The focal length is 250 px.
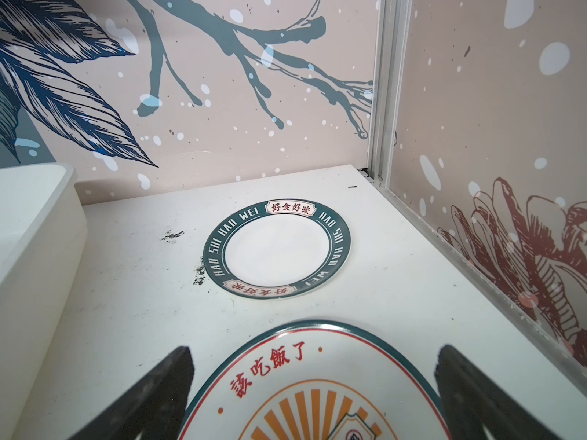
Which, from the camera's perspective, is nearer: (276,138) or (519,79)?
(519,79)

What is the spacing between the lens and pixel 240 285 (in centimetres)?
26.8

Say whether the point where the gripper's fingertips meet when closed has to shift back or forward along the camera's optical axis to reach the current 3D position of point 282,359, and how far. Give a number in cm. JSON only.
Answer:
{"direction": "forward", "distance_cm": 11.2}

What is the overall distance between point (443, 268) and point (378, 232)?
9.1cm

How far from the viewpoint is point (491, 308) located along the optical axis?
0.740 feet

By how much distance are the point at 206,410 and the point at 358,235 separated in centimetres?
24.0

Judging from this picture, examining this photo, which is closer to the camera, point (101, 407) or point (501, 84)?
point (101, 407)

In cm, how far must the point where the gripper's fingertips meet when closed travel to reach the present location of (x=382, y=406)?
12.8

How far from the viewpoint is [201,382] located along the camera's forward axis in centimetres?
20.7

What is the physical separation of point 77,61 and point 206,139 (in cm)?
19.0

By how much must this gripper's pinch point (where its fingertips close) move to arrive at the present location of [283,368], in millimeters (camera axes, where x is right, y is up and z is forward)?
(-14, -63, 108)

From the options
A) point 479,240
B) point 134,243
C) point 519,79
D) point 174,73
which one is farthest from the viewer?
point 174,73

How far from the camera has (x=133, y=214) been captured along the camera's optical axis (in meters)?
0.422

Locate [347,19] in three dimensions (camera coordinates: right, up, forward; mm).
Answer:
(92, 311, 399)

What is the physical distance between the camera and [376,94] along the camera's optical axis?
458 millimetres

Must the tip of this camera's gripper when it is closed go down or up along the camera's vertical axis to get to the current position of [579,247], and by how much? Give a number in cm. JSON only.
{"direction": "up", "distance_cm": 2.6}

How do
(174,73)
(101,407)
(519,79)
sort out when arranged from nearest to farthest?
(101,407), (519,79), (174,73)

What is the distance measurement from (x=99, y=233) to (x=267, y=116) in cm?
31.4

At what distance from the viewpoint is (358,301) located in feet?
0.823

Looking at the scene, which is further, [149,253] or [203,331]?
[149,253]

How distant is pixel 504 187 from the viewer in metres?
0.258

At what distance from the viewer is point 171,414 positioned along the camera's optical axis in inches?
3.39

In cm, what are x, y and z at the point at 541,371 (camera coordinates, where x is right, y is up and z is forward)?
(19.5, -11.1, 17.9)

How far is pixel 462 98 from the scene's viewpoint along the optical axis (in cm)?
29.0

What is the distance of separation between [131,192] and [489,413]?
0.547 meters

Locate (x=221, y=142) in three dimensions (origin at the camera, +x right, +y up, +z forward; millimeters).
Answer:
(-130, 134, 469)

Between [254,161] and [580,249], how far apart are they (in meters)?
0.462
